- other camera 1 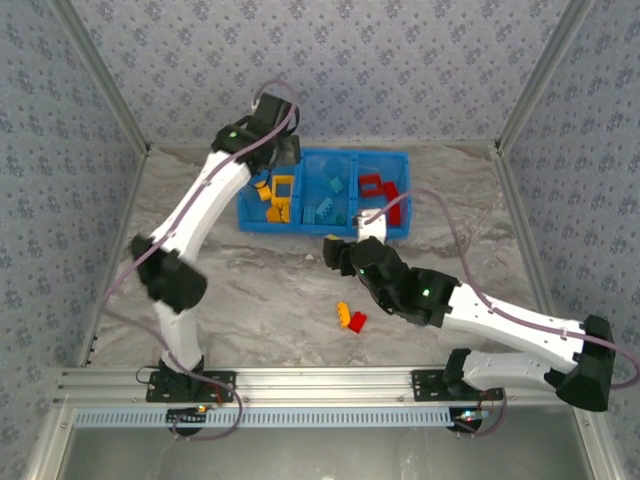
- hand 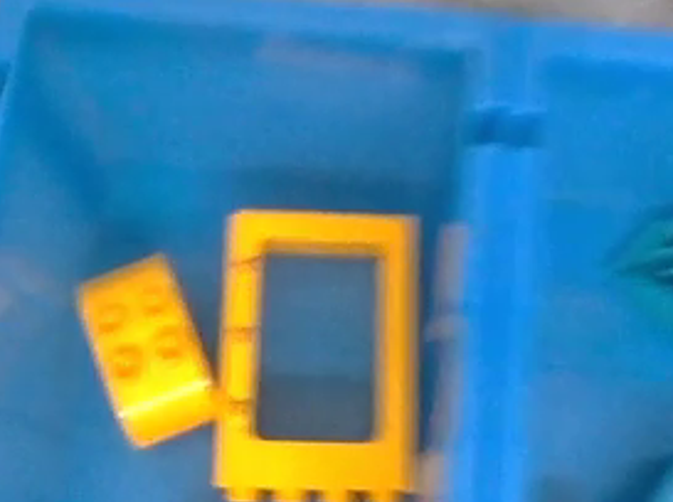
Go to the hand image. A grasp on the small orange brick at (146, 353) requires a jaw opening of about 1.3 inches.
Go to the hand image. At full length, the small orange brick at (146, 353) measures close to 2.3 inches.
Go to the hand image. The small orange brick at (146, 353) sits 12.8 inches from the camera.
